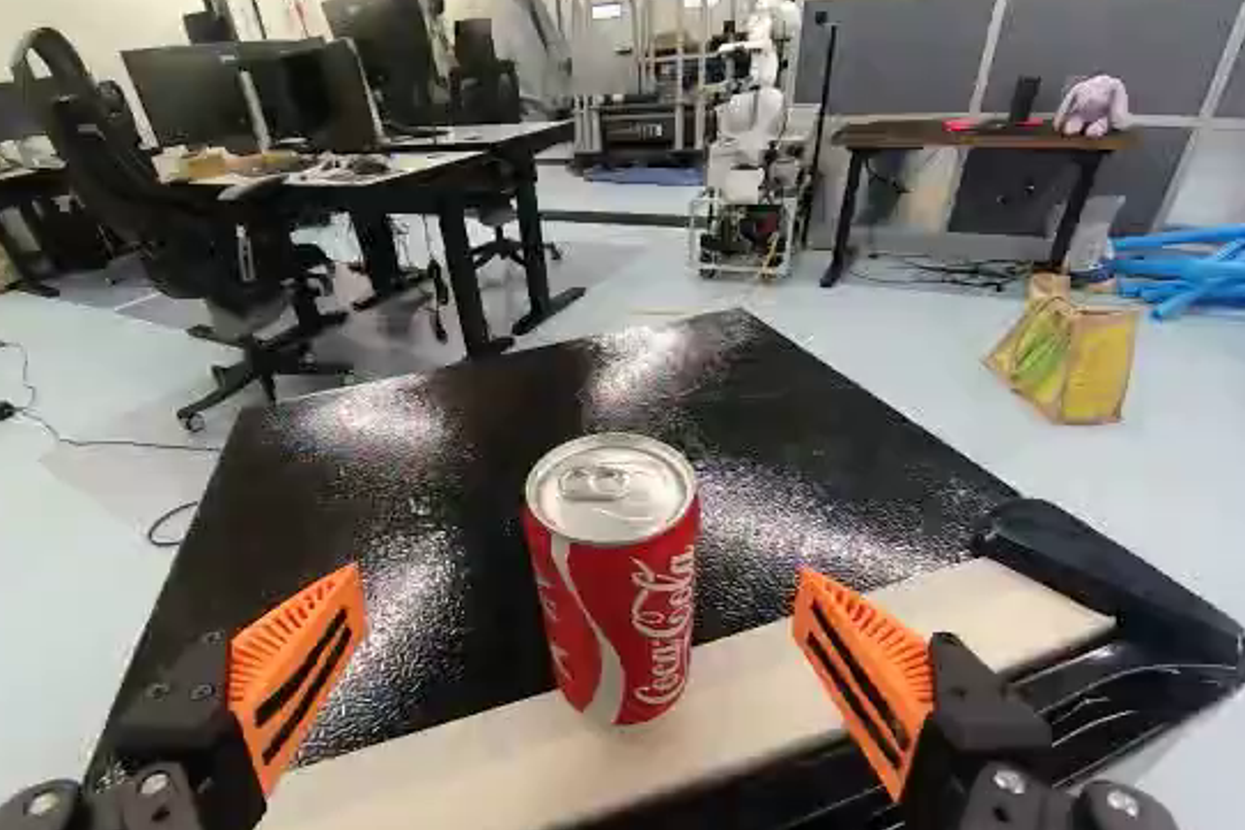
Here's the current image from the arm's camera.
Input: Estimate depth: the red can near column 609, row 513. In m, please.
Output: That's 0.168 metres.
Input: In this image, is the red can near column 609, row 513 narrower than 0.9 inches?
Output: nope
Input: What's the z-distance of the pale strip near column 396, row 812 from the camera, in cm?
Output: 20.8 centimetres from the camera.
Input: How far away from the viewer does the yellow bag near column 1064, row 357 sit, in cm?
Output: It's roughly 163.6 centimetres from the lens.
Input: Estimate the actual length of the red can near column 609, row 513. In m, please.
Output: Probably 0.113 metres.
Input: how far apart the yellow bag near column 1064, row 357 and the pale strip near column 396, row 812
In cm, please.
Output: Roughly 215.1 centimetres in a straight line.
